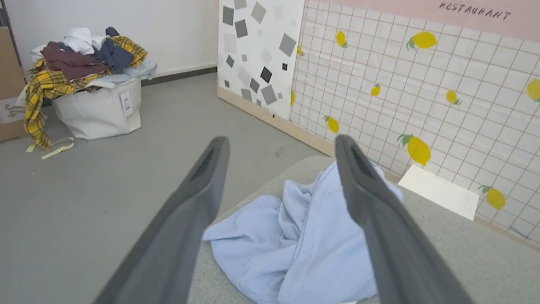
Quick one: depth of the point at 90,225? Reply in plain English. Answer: The scene depth at the point at 90,225 is 82 centimeters.
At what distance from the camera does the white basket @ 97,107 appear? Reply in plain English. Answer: From the viewpoint of this photo, the white basket @ 97,107 is 107 centimeters away.
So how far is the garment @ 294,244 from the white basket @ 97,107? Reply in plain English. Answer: Taking depth into account, the garment @ 294,244 and the white basket @ 97,107 are 109 centimeters apart.
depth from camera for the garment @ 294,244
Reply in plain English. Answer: The image puts the garment @ 294,244 at a depth of 32 centimeters.
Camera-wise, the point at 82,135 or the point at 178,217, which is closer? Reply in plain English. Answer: Of the two, the point at 82,135 and the point at 178,217, the one nearest the camera is the point at 178,217.
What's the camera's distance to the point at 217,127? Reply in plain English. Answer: The distance between the lens and the point at 217,127 is 134 centimeters.
